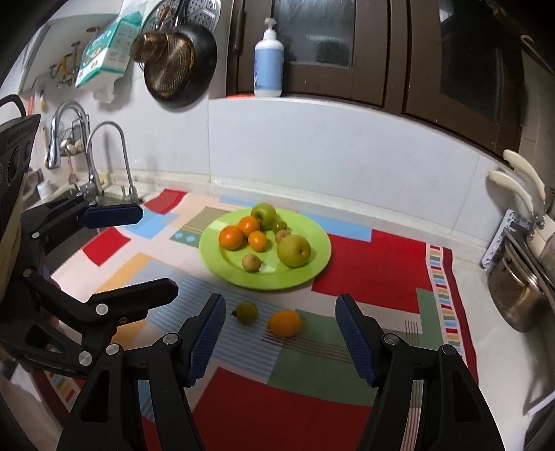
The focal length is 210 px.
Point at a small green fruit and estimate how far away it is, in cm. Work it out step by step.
Location: (246, 313)
Edges: (238, 304), (255, 321)
Size in pixels = √((255 − 238)² + (321 − 304)²) = 24 px
True size ≈ 2.8 cm
Distance from the camera = focal length × true size / size in pixels = 210 × 2.8 / 24 = 24.5 cm
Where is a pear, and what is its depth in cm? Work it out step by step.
Location: (294, 250)
Edges: (290, 233), (298, 267)
Size in pixels = √((298 − 290)² + (267 − 233)²) = 35 px
True size ≈ 5.1 cm
Distance from the camera = focal length × true size / size in pixels = 210 × 5.1 / 35 = 30.6 cm
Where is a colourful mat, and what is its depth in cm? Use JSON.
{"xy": [364, 271], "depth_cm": 33.0}
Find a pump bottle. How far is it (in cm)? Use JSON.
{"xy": [269, 59], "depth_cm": 30.8}
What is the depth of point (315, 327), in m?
0.245
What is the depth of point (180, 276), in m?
0.297
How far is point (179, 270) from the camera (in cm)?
30.7
